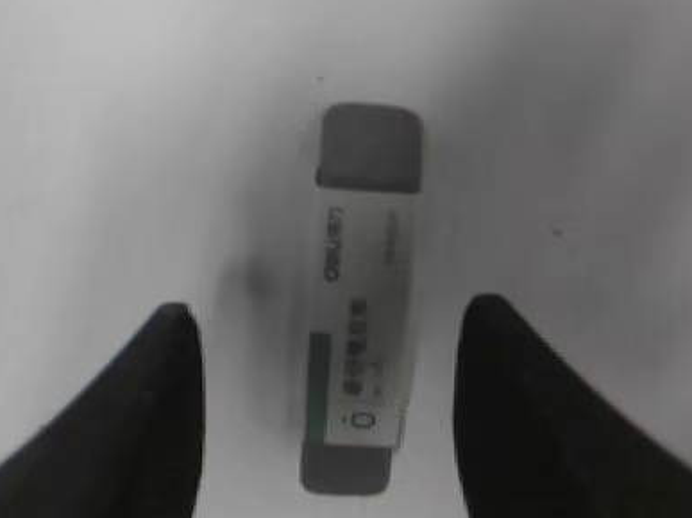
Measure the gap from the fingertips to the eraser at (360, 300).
Distance is 14 mm.

